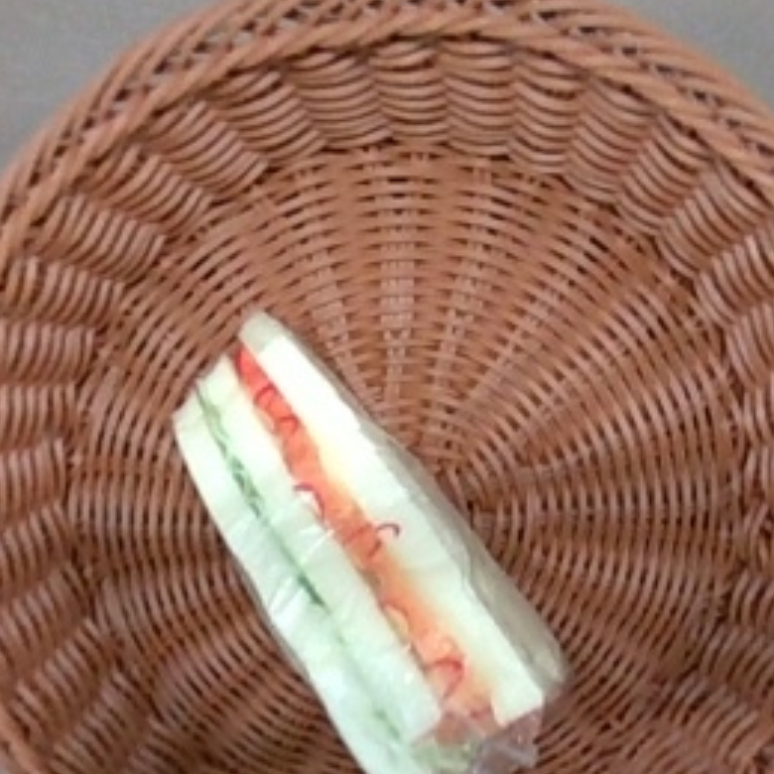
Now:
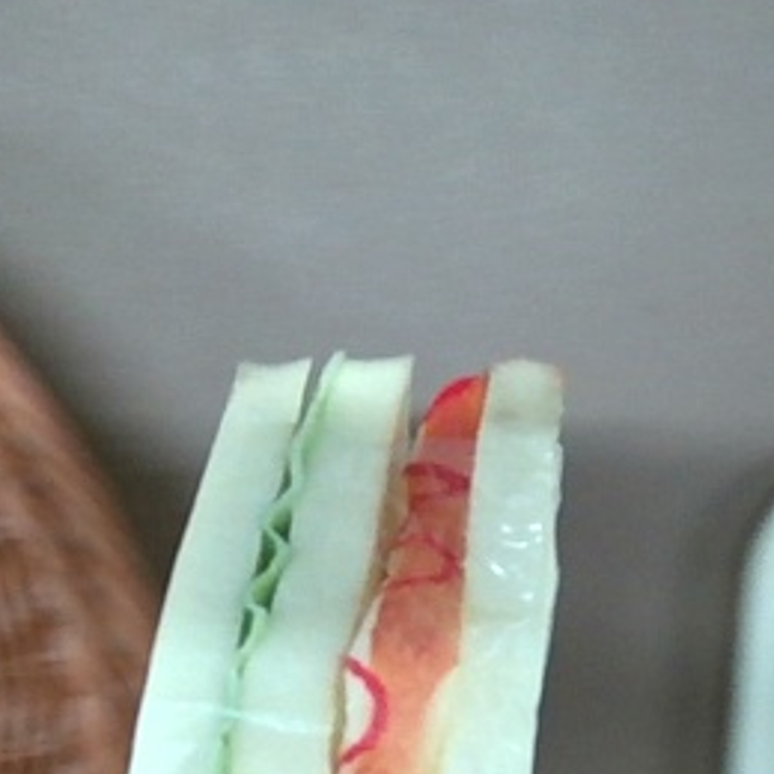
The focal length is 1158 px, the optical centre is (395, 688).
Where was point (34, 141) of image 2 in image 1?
[720, 25]
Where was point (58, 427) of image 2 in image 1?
out of view
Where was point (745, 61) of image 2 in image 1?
out of view
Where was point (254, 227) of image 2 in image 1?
out of view
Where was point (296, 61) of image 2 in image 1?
out of view
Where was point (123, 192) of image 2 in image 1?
out of view
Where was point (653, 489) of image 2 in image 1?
out of view
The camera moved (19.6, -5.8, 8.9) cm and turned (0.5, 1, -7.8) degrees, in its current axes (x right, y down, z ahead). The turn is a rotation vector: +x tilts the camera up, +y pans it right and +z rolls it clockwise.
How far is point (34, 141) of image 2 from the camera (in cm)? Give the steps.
Same point in image 1: (720, 25)
Lens distortion: small
Without the rotation = (720, 25) rotated by (-0.5, -1, 7.8) degrees = (782, 90)
Disparity in x = 782 - 34 = 748 px
Pixels from centre = 782 - 395 = 387 px
Depth = (focal length * move right - pixels from centre * move ahead) / disparity = (1158 * 19.6 - 387 * 8.9) / 748 = (22696.8 - 3444.3) / 748 = 19252.5 / 748 = 25.7 cm
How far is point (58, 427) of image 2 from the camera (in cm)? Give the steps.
Same point in image 1: out of view, so can't triangulate
Depth ~ 21.9 cm
